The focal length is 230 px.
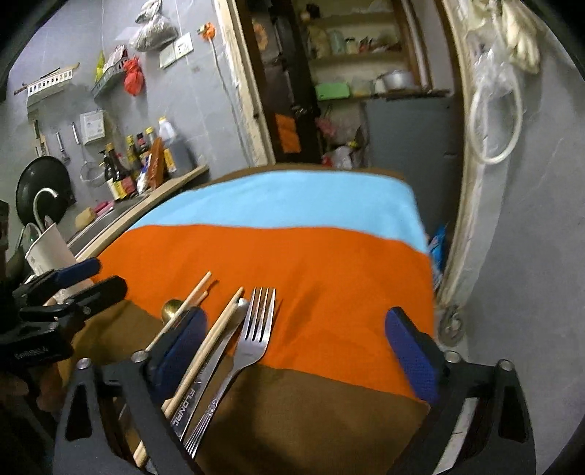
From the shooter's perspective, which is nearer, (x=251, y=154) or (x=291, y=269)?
(x=291, y=269)

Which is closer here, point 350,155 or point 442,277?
point 442,277

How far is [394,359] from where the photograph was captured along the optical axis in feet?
0.40

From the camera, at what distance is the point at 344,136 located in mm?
1698

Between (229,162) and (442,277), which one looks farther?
(442,277)

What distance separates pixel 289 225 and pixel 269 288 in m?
0.10

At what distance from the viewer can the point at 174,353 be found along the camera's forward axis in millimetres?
68

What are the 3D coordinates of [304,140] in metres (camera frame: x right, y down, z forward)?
(0.066, -0.690, 1.342)

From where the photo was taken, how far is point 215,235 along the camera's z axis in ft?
0.91

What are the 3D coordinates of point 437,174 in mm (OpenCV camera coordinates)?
(679, -341, 872)

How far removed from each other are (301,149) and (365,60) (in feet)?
3.39

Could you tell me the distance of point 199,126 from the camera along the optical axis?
27.20 inches

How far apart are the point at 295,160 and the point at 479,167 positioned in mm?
1132

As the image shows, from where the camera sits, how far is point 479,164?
468mm

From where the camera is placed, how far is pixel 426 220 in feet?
3.37

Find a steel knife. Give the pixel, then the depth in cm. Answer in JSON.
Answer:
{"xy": [202, 376], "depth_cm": 12.2}

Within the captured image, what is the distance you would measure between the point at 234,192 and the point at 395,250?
0.28 metres

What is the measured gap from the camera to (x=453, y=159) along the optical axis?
79.7 centimetres
